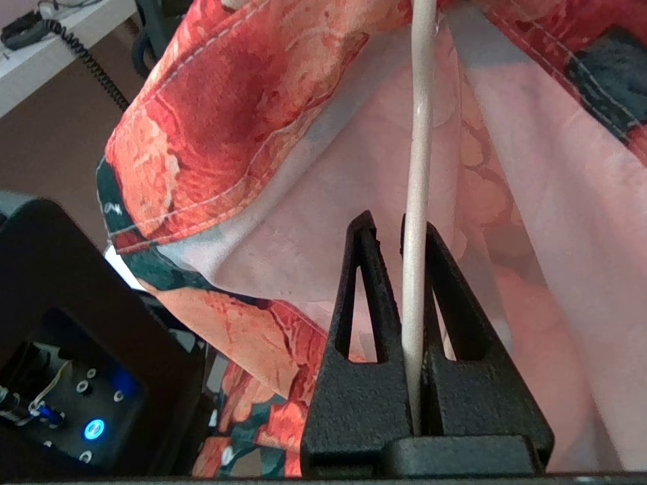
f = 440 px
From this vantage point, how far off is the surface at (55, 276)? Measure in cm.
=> Depth: 25.4 cm.
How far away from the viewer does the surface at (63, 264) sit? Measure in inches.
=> Approximately 10.1 in.
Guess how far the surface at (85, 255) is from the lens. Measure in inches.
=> Approximately 10.7 in.
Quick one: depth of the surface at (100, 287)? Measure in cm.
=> It's about 28.4 cm away.
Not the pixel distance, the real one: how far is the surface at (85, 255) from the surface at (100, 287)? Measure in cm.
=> They're about 2.5 cm apart.
